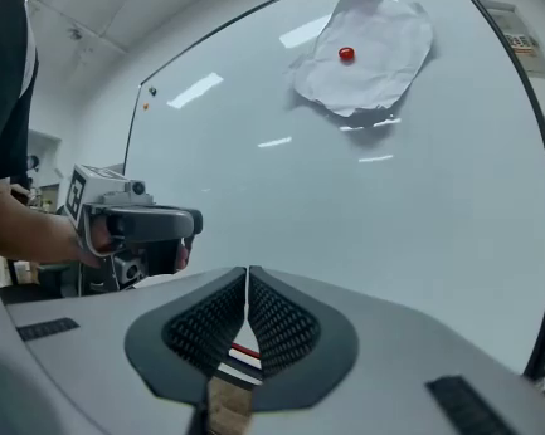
[request] distance camera the surface at <242, 43>
In centimeters, please. Round it. Just the number.
[reply] 37
[request] distance between the magnet at <345, 54> and the surface at <402, 166> (centimeters)? Round it. Just the number.
[reply] 23
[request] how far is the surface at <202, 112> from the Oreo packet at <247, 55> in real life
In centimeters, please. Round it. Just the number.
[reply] No Oreo packet in this image.
[request] What is the distance between the surface at <193, 44> and the surface at <397, 206>, measured point to point (centimeters)? Round it. Just the number.
[reply] 78
